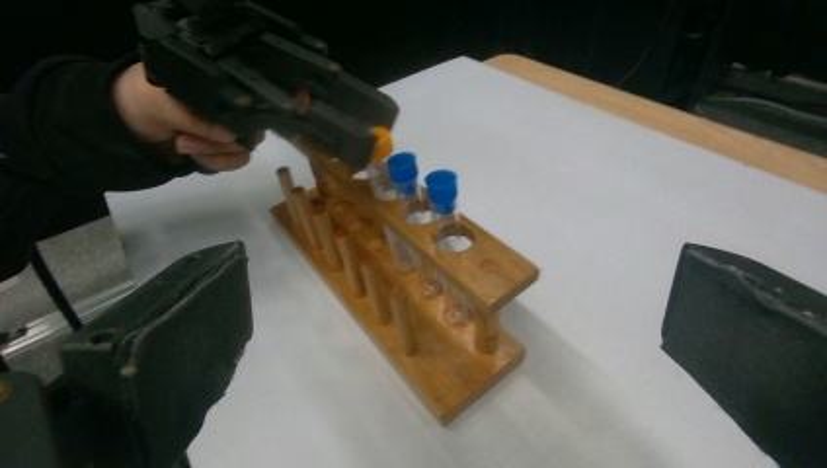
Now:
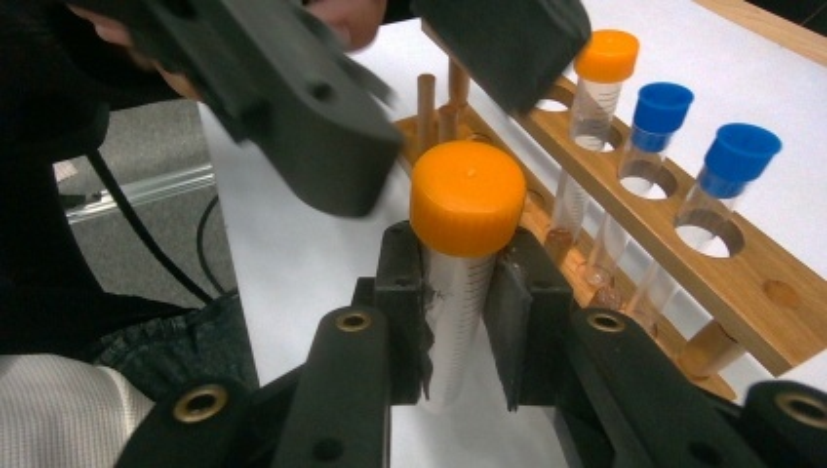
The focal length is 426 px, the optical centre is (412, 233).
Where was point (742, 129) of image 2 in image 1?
[434, 174]
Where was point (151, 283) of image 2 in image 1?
hidden
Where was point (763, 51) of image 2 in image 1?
[558, 103]
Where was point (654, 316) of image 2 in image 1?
[464, 305]
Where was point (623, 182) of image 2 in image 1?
[408, 217]
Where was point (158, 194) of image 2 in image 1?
[94, 313]
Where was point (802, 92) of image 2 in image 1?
[584, 129]
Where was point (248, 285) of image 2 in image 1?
hidden
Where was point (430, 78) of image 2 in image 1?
[285, 169]
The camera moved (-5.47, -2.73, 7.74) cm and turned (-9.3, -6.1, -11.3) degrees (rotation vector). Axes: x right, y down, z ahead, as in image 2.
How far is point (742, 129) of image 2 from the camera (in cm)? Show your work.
Same point in image 1: (434, 174)
Lens distortion: small
With the camera's turn undone = (434, 174) rotated by (9.3, 6.1, 11.3) degrees = (500, 111)
Disparity in x = 500 - 742 = -242 px
Pixels from centre = 500 - 412 = 88 px
Depth = (focal length · move right - pixels from centre · move ahead) / disparity = (426 · (-5.47) - 88 · 7.74) / (-242) = (-2330.22 - 681.12) / (-242) = -3011.34 / (-242) = 12.4 cm
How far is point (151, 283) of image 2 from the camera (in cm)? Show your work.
Same point in image 1: hidden, so can't triangulate
Estimated depth ≈ 102.4 cm
